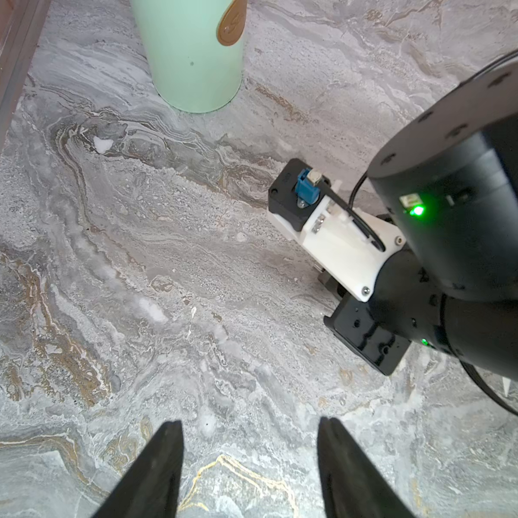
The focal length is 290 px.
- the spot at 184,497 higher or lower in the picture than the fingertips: Lower.
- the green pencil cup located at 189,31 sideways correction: 0.050 m left.
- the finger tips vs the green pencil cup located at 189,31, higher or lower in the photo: Lower.
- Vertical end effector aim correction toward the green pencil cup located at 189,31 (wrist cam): Up.
